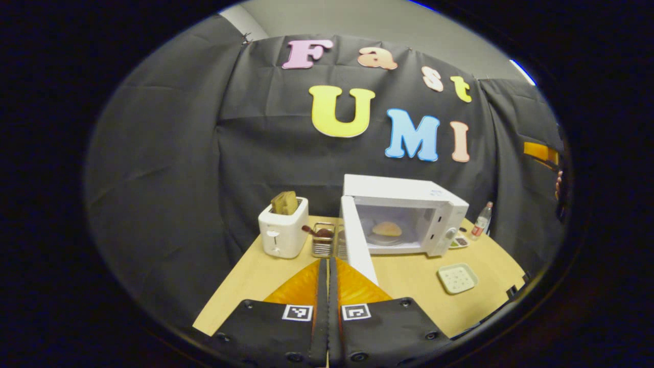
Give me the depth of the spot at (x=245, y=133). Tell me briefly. 0.723m.
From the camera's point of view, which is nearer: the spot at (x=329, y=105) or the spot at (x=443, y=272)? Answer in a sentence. The closer one is the spot at (x=443, y=272).
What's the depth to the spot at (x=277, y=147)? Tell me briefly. Depth: 0.773m.
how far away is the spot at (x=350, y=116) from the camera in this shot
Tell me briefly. Roughly 0.782m.
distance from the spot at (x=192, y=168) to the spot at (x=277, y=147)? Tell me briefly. Roughly 0.439m.
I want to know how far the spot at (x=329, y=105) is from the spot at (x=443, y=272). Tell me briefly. Estimated: 0.980m.
